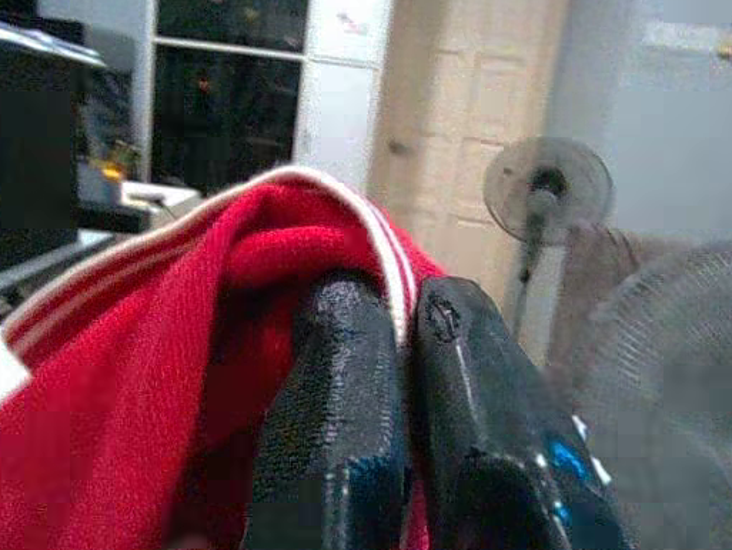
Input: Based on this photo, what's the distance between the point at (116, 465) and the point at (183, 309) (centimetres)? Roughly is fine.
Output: Somewhere around 2 centimetres.
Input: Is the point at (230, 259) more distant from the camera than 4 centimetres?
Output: yes
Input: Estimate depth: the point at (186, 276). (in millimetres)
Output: Maybe 89 millimetres.
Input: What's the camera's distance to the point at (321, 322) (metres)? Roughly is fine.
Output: 0.07 metres from the camera.
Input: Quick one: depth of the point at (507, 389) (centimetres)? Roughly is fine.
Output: About 6 centimetres.
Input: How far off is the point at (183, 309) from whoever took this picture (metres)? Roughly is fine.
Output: 0.09 metres, roughly.
